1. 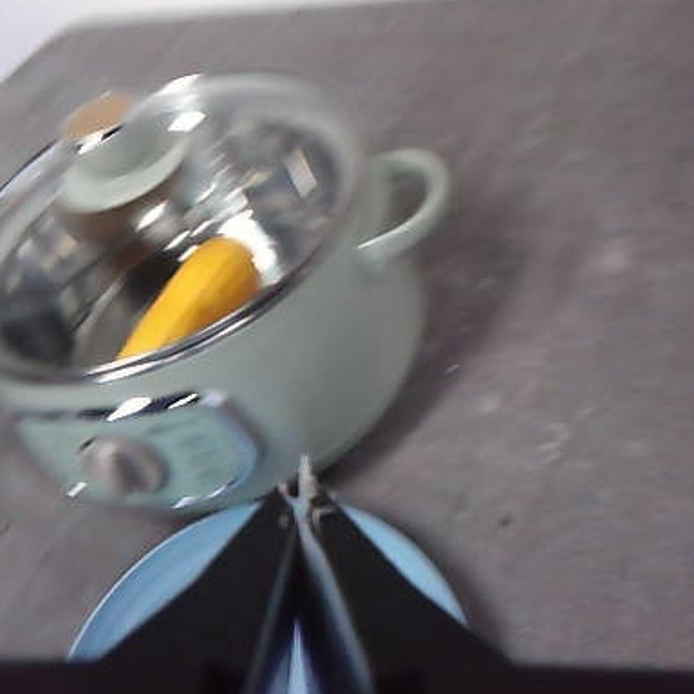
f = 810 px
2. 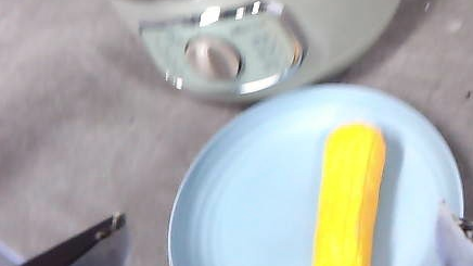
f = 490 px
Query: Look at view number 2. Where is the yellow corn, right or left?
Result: right
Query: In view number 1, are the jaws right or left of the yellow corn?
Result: right
